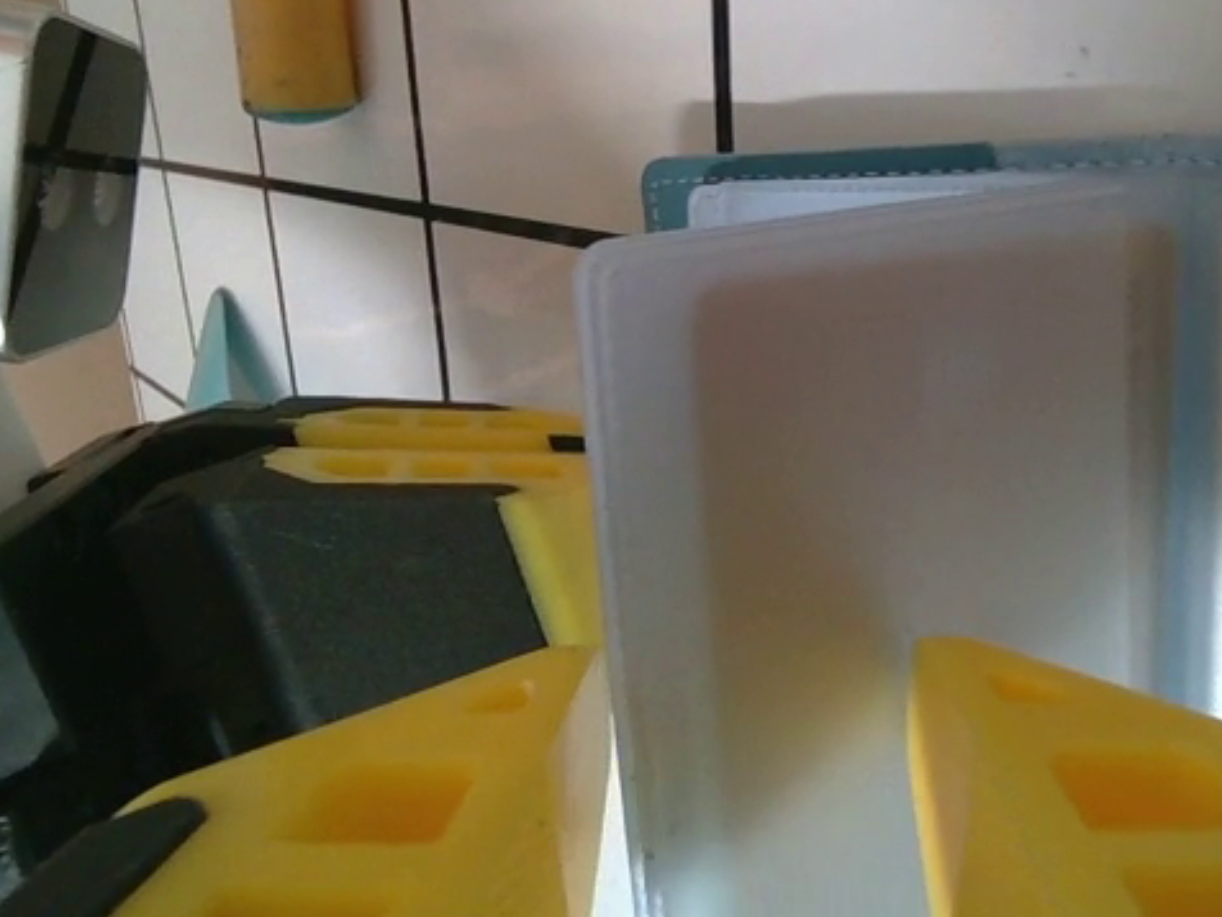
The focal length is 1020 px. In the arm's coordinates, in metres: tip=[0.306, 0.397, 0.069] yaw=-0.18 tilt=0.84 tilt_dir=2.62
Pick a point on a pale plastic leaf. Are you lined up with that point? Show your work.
Pale plastic leaf: at (866, 437)
Where the gripper would land if lowered straight down: (758, 693)
Gap right in the image ≈ 0.006 m
Gap up in the image ≈ 0.024 m
Image right, in the arm's axes = (cos(yaw), sin(yaw)) = (cos(-0.18), sin(-0.18)) = (0.984, -0.179)
Image up, in the arm's axes = (-sin(yaw), cos(yaw)) = (0.179, 0.984)
Move = gap right * image right + gap up * image up = 0.006 * (0.984, -0.179) + 0.024 * (0.179, 0.984) = (0.010, 0.023) m
Target = tip + move = (0.306, 0.397) + (0.010, 0.023) = (0.316, 0.420) m
Distance to move = sqrt(0.010^2 + 0.023^2) = 0.025 m
Lined up (within 0.02 m)? 0.025 >= 0.02, so no
